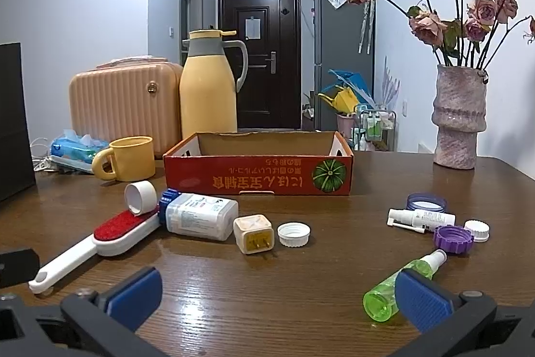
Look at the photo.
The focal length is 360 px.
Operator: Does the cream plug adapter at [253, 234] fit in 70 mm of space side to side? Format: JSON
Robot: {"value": true}
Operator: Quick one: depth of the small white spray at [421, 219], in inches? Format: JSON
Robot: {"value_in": 18.6}
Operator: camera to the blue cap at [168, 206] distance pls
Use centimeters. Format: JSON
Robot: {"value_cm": 46.5}
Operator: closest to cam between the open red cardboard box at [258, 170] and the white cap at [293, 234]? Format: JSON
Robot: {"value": "white cap"}
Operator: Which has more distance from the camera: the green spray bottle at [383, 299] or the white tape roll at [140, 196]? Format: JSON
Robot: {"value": "white tape roll"}
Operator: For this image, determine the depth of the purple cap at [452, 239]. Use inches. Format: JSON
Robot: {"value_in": 16.4}
